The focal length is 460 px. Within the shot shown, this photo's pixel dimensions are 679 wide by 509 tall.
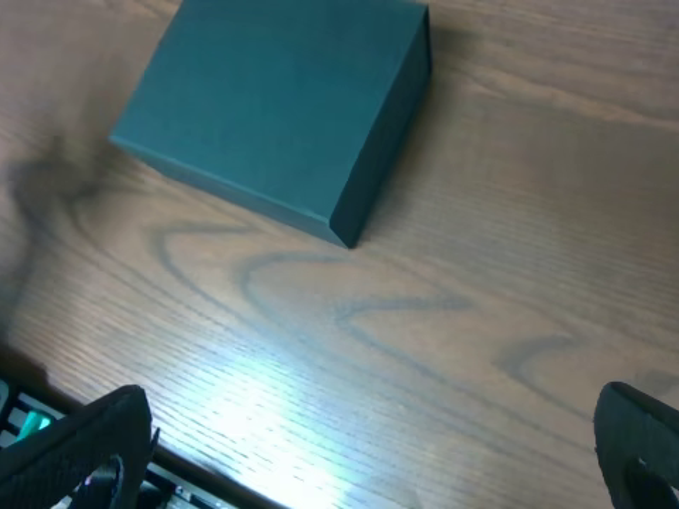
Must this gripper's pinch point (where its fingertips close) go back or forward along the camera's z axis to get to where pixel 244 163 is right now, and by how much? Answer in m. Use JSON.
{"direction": "forward", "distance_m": 0.241}

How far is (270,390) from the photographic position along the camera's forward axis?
38.2 centimetres

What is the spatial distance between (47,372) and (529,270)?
437 mm

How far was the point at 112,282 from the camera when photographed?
0.44 meters

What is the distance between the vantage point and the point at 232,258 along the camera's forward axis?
0.42m

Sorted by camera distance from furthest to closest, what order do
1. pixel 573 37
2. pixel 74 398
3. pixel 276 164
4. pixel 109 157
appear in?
pixel 109 157, pixel 74 398, pixel 573 37, pixel 276 164

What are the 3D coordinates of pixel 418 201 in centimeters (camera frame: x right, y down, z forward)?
(6.7, -4.5, 38.6)

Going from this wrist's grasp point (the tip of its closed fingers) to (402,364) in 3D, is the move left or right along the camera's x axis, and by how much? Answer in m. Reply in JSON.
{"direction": "right", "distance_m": 0.045}

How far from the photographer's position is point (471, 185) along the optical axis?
1.241ft

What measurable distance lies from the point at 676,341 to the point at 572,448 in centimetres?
10.9

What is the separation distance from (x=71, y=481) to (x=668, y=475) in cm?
9.5

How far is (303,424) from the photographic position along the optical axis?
36.9 centimetres

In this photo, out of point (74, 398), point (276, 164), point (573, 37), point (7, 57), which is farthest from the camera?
point (7, 57)

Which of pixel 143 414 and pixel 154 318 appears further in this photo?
pixel 154 318

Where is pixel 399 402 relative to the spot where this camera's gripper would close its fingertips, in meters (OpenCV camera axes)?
(0.042, 0.081, 0.260)

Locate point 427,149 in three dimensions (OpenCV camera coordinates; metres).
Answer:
(0.077, -0.092, 0.394)

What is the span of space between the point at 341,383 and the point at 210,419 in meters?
0.12

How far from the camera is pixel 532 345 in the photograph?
340 mm

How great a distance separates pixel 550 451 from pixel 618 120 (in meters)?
0.27

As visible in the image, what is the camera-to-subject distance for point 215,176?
340 mm

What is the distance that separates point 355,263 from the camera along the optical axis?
0.39 metres

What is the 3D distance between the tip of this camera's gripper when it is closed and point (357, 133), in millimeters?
254

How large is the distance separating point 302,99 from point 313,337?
18.7cm

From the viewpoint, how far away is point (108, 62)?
501mm

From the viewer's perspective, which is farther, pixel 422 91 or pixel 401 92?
pixel 422 91

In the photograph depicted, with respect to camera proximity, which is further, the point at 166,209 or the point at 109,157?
the point at 109,157

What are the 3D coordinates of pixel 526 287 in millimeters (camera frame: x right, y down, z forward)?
(147, 26, 350)
